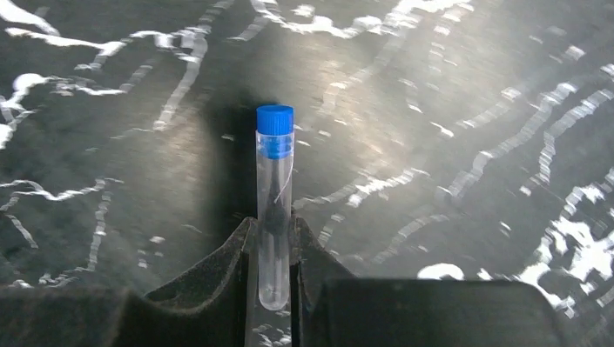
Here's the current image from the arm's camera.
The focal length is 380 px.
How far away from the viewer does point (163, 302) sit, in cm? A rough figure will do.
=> Close to 7 centimetres.
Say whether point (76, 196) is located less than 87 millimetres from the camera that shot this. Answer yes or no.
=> no
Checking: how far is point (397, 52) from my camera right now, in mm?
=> Around 146 millimetres.
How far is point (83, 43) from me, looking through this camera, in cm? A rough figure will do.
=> 13 centimetres.
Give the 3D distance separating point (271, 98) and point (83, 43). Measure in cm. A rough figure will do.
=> approx 7 centimetres
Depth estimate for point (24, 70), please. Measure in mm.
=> Maybe 130 millimetres.
